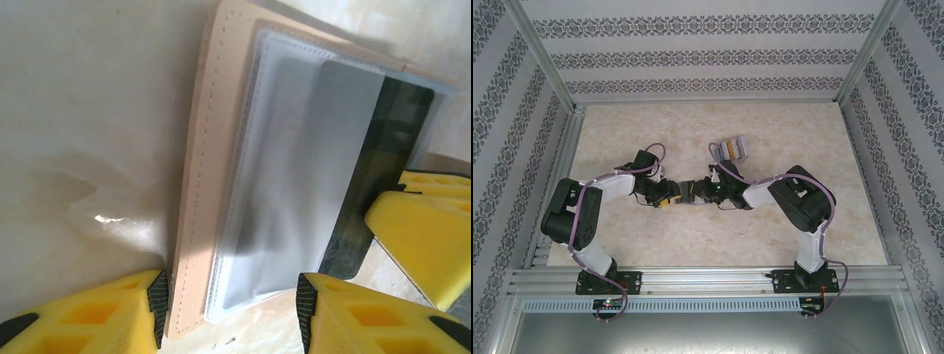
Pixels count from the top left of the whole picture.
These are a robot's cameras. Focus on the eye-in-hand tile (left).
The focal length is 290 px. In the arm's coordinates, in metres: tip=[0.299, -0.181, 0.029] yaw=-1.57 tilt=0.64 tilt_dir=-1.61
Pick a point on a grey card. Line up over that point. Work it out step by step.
Grey card: pixel (382, 148)
Going straight down, the gripper lands at: (220, 271)
Error right in the picture ≈ 0.069 m
Error up in the picture ≈ 0.033 m
Picture right, in the arm's axes = (cos(yaw), sin(yaw)) = (cos(-1.57), sin(-1.57)) = (0.001, -1.000)
Picture up, in the arm's axes = (-sin(yaw), cos(yaw)) = (1.000, 0.001)
Move = error right × picture right + error up × picture up = 0.069 × (0.001, -1.000) + 0.033 × (1.000, 0.001) = (0.033, -0.069) m
Goal = tip + move = (0.299, -0.181) + (0.033, -0.069) = (0.332, -0.250) m
Length of the move = √(0.033² + (-0.069)²) = 0.076 m
Already lined up (within 0.02 m)? 0.076 ≥ 0.02, so no
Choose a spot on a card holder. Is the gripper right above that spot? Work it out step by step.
Card holder: pixel (193, 184)
Going straight down, the gripper lands at: (220, 271)
Error right in the picture ≈ -0.008 m
Error up in the picture ≈ 0.035 m
Picture right, in the arm's axes = (cos(yaw), sin(yaw)) = (cos(-1.57), sin(-1.57)) = (0.001, -1.000)
Picture up, in the arm's axes = (-sin(yaw), cos(yaw)) = (1.000, 0.001)
Move = error right × picture right + error up × picture up = -0.008 × (0.001, -1.000) + 0.035 × (1.000, 0.001) = (0.035, 0.008) m
Goal = tip + move = (0.299, -0.181) + (0.035, 0.008) = (0.334, -0.173) m
Length of the move = √(0.035² + 0.008²) = 0.036 m
Lined up (within 0.02 m)? 0.036 ≥ 0.02, so no
